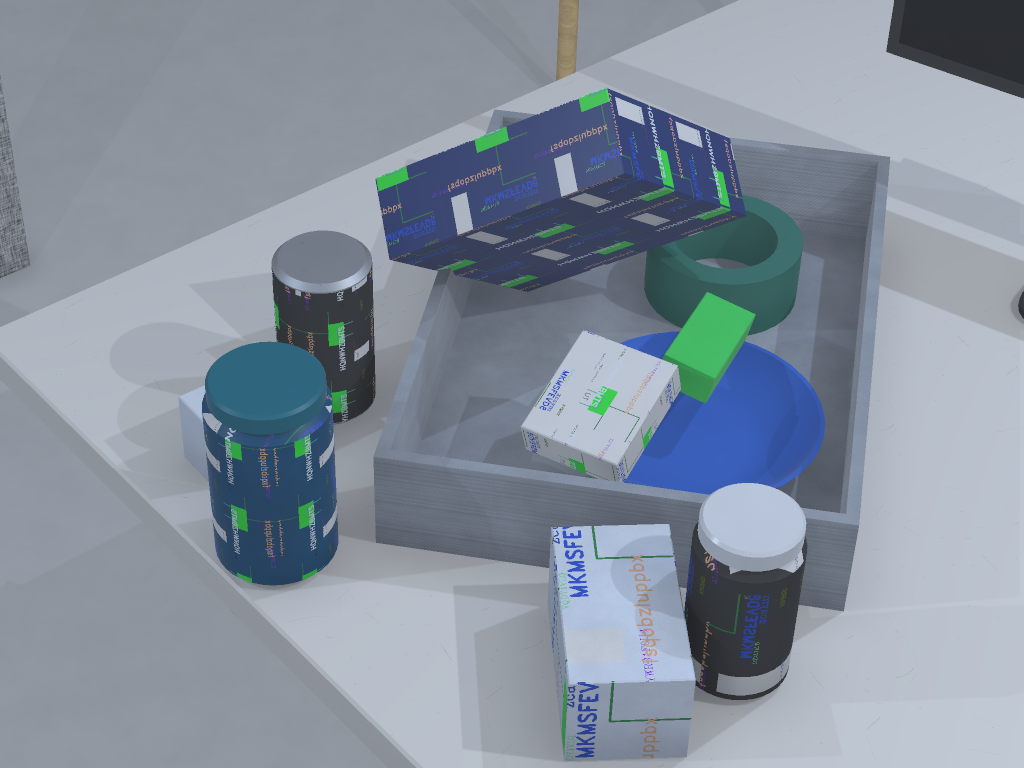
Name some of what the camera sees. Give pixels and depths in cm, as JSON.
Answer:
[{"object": "box", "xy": [619, 643], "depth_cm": 120.6}]

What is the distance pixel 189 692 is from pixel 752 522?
1.143 m

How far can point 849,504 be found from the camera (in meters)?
1.288

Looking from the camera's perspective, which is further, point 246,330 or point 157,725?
point 157,725

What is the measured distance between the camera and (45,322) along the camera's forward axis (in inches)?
59.96

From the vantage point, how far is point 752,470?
1.409m

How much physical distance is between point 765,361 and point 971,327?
18.5cm

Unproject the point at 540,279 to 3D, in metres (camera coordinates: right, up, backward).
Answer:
(0.021, 0.076, -1.530)

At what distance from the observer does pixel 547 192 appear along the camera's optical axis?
1.349 m

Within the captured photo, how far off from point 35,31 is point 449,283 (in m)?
1.929

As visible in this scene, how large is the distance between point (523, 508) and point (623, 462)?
72mm

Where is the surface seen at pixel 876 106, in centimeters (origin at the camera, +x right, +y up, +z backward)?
(30.4, 23.1, -176.3)

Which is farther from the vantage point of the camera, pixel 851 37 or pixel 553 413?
pixel 851 37

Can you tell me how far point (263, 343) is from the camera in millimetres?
1286

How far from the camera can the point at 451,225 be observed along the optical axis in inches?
54.62

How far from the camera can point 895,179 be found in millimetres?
1683

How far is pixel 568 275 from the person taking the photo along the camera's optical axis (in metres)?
1.533

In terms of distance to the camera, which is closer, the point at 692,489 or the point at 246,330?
the point at 692,489
